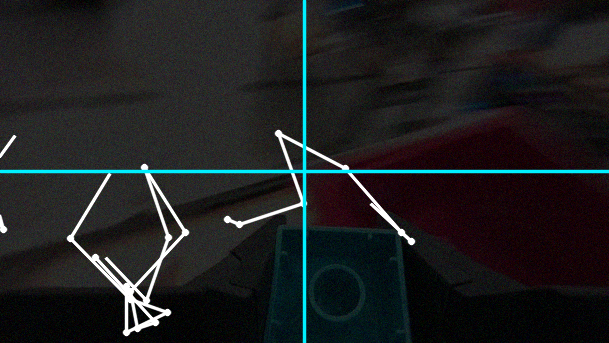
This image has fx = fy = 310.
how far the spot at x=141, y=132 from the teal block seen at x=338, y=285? Roughly 180.0 cm
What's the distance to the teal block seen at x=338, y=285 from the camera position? Roughly 8.1 cm
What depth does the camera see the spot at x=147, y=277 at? Roughly 37.0 cm
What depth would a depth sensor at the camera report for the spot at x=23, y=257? Roughly 33.1 cm
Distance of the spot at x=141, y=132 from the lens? Roughly 162.8 cm
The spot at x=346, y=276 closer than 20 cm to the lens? Yes
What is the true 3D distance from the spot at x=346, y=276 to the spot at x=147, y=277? Roughly 36.9 cm
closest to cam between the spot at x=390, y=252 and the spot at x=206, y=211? The spot at x=390, y=252
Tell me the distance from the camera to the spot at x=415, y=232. Roughly 8.6 cm
